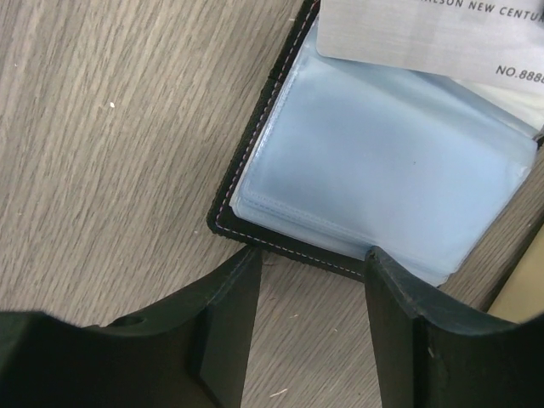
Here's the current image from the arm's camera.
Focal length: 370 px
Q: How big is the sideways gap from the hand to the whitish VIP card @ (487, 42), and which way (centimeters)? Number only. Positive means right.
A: +5.4
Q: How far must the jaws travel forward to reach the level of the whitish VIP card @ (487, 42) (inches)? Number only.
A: 1.0
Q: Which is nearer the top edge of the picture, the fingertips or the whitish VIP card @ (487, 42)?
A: the whitish VIP card @ (487, 42)
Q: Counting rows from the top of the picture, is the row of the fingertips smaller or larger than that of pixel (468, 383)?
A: smaller
